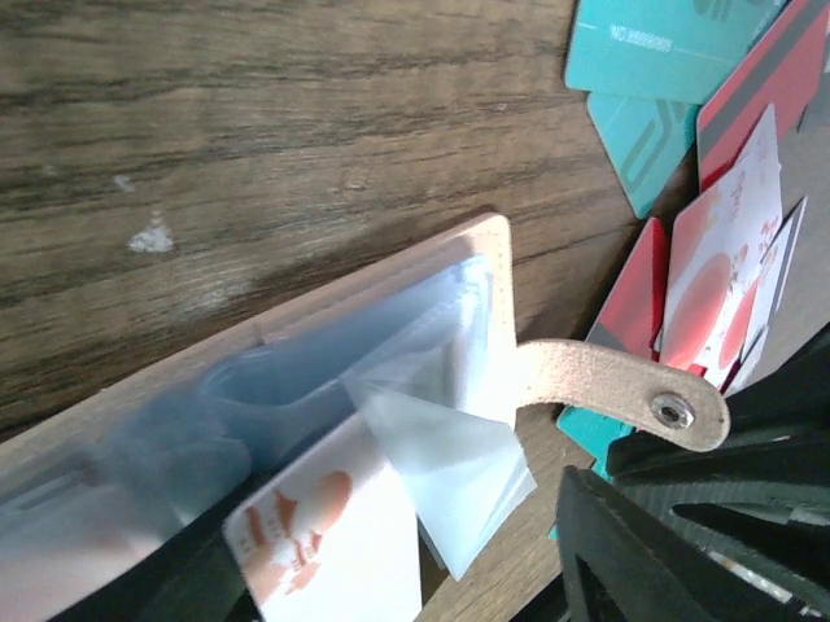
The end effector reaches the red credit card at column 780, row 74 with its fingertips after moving 12.4 cm right, 7.4 cm up and 12.2 cm forward.
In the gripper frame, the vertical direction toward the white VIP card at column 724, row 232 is up.
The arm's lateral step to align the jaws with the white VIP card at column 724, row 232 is 11.3 cm right.
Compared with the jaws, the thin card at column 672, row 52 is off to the right.
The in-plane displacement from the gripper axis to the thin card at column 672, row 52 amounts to 6.4 cm right and 7.8 cm up.
